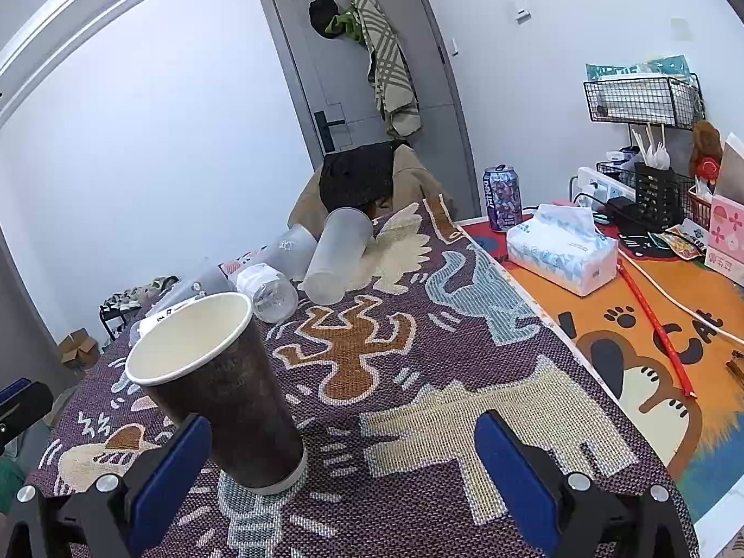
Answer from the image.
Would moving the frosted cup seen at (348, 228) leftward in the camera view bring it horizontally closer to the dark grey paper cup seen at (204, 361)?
yes
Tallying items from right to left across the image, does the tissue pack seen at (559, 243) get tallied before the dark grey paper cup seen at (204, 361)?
yes
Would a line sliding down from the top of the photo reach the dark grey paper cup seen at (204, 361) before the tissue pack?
no
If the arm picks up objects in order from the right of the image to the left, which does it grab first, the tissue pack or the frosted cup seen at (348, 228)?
the tissue pack
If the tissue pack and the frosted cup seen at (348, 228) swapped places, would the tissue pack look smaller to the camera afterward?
yes
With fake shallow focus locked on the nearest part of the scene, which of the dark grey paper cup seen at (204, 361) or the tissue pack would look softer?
the tissue pack
